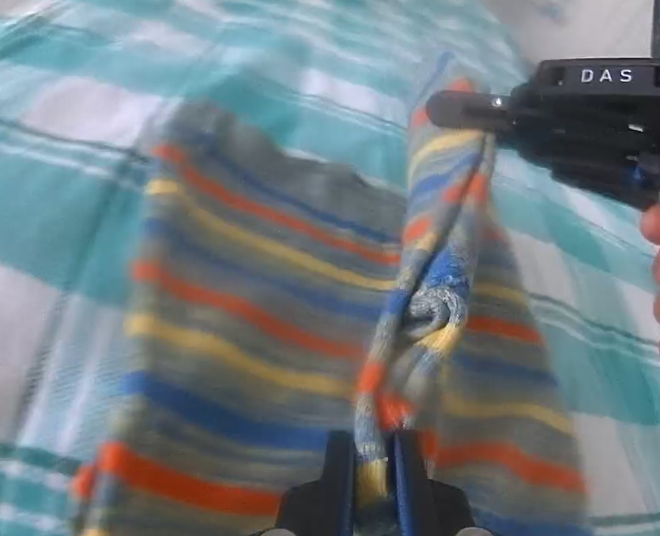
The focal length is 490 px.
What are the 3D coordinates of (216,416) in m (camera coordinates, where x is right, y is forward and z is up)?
(-0.044, 0.175, -0.055)

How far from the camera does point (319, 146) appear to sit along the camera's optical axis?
1.200 feet

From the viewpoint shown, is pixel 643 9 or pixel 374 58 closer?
pixel 374 58

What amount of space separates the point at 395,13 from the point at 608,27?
48.55 inches

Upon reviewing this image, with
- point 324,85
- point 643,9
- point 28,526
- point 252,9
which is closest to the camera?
point 28,526

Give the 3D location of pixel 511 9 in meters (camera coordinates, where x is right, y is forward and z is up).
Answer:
(0.675, 1.619, 1.025)

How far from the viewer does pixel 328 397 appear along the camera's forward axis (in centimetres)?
20.8

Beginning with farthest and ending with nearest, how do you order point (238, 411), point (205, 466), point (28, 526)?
1. point (238, 411)
2. point (205, 466)
3. point (28, 526)

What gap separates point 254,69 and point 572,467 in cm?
40.1

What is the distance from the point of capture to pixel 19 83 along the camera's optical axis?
0.903 feet

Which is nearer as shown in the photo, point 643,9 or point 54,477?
point 54,477

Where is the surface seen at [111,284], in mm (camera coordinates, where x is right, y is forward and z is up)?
(-99, 207, -6)

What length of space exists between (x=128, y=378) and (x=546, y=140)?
210 millimetres

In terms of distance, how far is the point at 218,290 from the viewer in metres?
0.22

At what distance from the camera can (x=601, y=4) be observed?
1.57 m

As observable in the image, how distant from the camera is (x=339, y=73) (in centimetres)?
50.3

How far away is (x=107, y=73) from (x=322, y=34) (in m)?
0.40

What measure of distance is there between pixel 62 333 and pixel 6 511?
7.8 cm

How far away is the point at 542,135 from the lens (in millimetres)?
208

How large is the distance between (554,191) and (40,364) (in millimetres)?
552

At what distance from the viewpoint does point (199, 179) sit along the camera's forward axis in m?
0.27

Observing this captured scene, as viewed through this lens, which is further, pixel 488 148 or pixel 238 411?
pixel 488 148

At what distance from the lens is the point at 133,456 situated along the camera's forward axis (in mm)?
147
